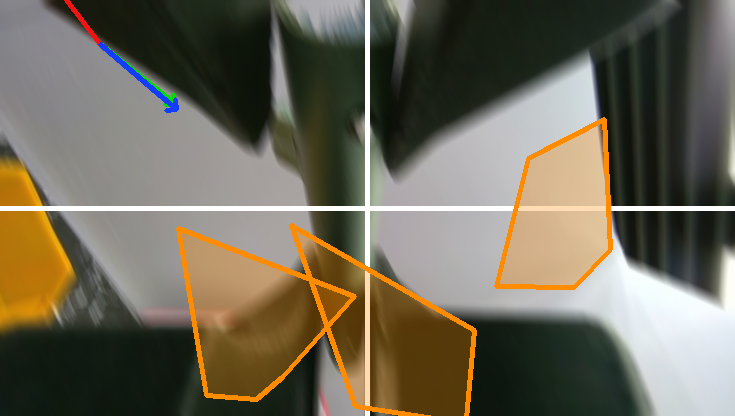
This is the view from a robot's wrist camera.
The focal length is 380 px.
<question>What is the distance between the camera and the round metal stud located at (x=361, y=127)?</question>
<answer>73 mm</answer>
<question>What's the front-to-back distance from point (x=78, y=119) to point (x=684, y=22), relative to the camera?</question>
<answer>819 mm</answer>
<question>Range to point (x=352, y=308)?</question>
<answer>85 mm</answer>
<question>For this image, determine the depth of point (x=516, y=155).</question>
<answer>747 mm</answer>
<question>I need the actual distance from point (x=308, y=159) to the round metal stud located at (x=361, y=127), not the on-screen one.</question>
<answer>15 mm</answer>
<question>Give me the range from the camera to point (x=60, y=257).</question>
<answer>437 mm</answer>
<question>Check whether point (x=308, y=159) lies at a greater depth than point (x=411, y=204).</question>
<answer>No</answer>
